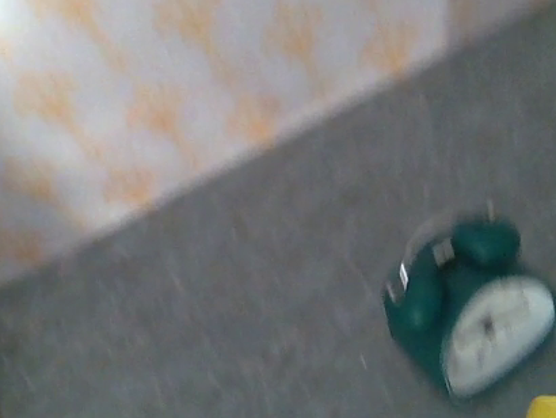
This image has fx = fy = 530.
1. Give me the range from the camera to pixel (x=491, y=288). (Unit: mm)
About 275 millimetres.
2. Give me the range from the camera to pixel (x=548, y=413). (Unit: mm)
About 88 millimetres.
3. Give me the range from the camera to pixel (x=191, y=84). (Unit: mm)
About 476 millimetres.
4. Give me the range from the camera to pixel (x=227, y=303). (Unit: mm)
About 441 millimetres.
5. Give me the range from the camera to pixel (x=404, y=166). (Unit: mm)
About 452 millimetres.
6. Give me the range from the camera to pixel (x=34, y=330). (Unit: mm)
About 516 millimetres.
